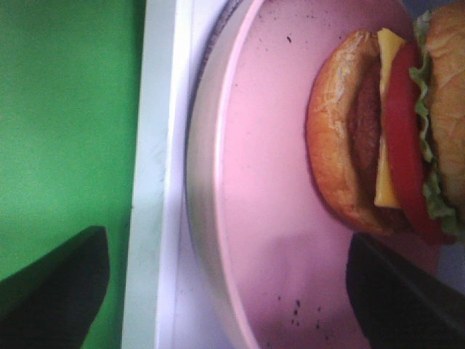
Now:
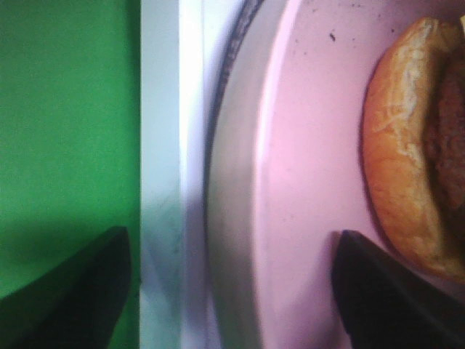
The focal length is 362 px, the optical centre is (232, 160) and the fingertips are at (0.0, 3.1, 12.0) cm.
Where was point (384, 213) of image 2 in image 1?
[318, 173]
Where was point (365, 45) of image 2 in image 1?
[315, 47]
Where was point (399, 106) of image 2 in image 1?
[332, 93]
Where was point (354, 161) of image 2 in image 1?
[301, 134]
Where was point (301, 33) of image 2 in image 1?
[264, 34]
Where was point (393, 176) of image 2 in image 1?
[324, 144]
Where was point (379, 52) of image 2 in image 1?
[327, 53]
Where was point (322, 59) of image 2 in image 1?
[280, 55]
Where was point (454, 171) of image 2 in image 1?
[364, 140]
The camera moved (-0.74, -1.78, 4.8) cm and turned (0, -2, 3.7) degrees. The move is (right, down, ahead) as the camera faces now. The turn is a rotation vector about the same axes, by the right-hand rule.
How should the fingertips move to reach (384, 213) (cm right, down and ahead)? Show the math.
In image 1: (318, 173)
Lens distortion: small
Without the rotation = (318, 173) rotated by (0, 2, -3.7) degrees = (332, 167)
Parallax in x = 332 - 384 = -52 px
Pixels from centre = 332 - 232 = 100 px
Depth = (focal length * move right - pixels from centre * move ahead) / parallax = (362 * (-0.74) - 100 * 4.8) / (-52) = (-267.88 - 480) / (-52) = -747.88 / (-52) = 14.4 cm
Right of the camera = (x - centre x) * depth / focal length = (384 - 232) * 14.4 / 362 = 6.0 cm
Down from the camera = (y - centre y) * depth / focal length = (213 - 160) * 14.4 / 362 = 2.1 cm
Offset = (right, down, depth) - fingertips = (6.0, 2.1, 14.4) - (0.0, 3.1, 12.0) = (6.0, -1.0, 2.4) cm
Is that point where the fingertips would close? no
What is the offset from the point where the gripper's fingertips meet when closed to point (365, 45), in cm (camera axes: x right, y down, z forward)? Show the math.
In image 1: (315, 47)
Lens distortion: small
Without the rotation = (315, 47) rotated by (0, 2, -3.7) degrees = (321, 40)
Parallax in x = 321 - 365 = -44 px
Pixels from centre = 321 - 232 = 89 px
Depth = (focal length * move right - pixels from centre * move ahead) / parallax = (362 * (-0.74) - 89 * 4.8) / (-44) = (-267.88 - 427.2) / (-44) = -695.08 / (-44) = 15.8 cm
Right of the camera = (x - centre x) * depth / focal length = (365 - 232) * 15.8 / 362 = 5.8 cm
Down from the camera = (y - centre y) * depth / focal length = (45 - 160) * 15.8 / 362 = -5.0 cm
Offset = (right, down, depth) - fingertips = (5.8, -5.0, 15.8) - (0.0, 3.1, 12.0) = (5.8, -8.1, 3.8) cm
Is that point where the fingertips would close? no
